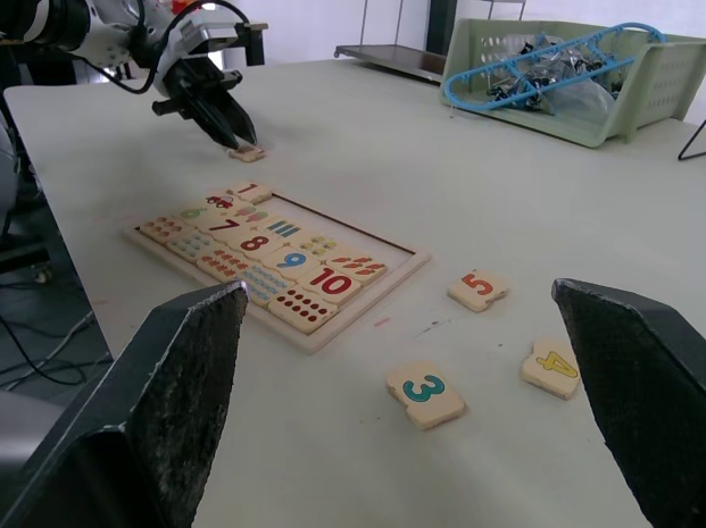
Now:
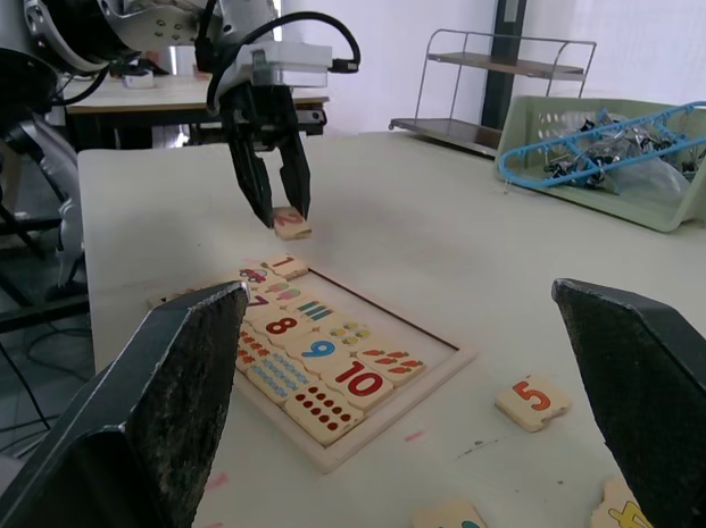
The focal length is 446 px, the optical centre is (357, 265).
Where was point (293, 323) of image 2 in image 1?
[265, 240]
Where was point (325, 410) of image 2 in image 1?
[304, 307]
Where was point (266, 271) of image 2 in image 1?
[232, 198]
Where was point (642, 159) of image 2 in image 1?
[576, 80]
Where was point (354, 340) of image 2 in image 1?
[322, 250]
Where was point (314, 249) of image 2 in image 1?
[272, 173]
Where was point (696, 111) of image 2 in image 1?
[625, 32]
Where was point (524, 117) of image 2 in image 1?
[467, 41]
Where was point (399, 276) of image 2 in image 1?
[357, 196]
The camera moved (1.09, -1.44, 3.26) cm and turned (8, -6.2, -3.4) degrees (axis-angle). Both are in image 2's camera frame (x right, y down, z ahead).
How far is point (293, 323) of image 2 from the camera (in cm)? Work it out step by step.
Match in image 1: (265, 240)
Lens distortion: small
With the camera's turn undone = (265, 240) rotated by (-8, 6.2, 3.4) degrees = (314, 298)
Parallax in y = 298 - 323 = -25 px
Pixels from centre = 298 - 265 = 33 px
Depth = (focal length * move down - pixels from centre * move ahead) / parallax = (446 * (-1.44) - 33 * 3.26) / (-25) = (-642.24 - 107.58) / (-25) = -749.82 / (-25) = 30.0 cm
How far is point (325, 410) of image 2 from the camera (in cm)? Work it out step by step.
Match in image 1: (304, 307)
Lens distortion: small
With the camera's turn undone = (304, 307) rotated by (-8, 6.2, 3.4) degrees = (348, 369)
Parallax in y = 369 - 410 = -41 px
Pixels from centre = 369 - 265 = 104 px
Depth = (focal length * move down - pixels from centre * move ahead) / parallax = (446 * (-1.44) - 104 * 3.26) / (-41) = (-642.24 - 339.04) / (-41) = -981.28 / (-41) = 23.9 cm
